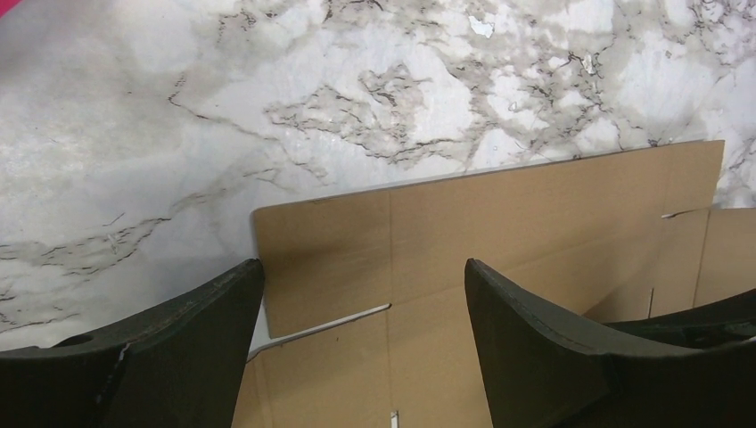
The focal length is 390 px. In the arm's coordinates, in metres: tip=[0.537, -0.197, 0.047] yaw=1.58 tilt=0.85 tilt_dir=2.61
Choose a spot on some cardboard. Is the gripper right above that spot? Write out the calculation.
Cardboard: at (599, 227)
Going straight down, the gripper lands at: (337, 253)
Offset right in the picture ≈ 0.195 m
Offset up in the picture ≈ -0.007 m (as if seen from straight overhead; perspective puts the point's pixel above the landing spot)
Picture right, in the arm's axes = (cos(yaw), sin(yaw)) = (cos(1.58), sin(1.58)) = (-0.009, 1.000)
Picture up, in the arm's axes = (-sin(yaw), cos(yaw)) = (-1.000, -0.009)
Move = offset right · picture right + offset up · picture up = 0.195 · (-0.009, 1.000) + (-0.007) · (-1.000, -0.009) = (0.005, 0.195) m
New position = tip + move = (0.537, -0.197) + (0.005, 0.195) = (0.542, -0.002) m
Distance to move = √(0.005² + 0.195²) = 0.195 m
Lined up (within 0.02 m)? 0.195 ≥ 0.02, so no
